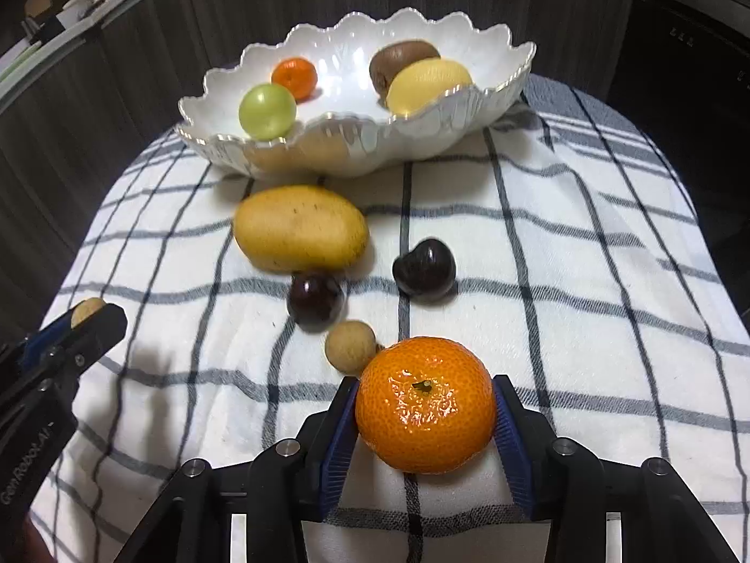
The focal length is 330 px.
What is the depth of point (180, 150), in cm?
25.7
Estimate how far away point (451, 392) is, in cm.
9.6
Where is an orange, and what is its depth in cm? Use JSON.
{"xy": [426, 404], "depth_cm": 9.3}
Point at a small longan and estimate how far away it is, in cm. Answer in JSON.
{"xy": [350, 346], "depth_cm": 12.9}
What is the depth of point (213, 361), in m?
0.142
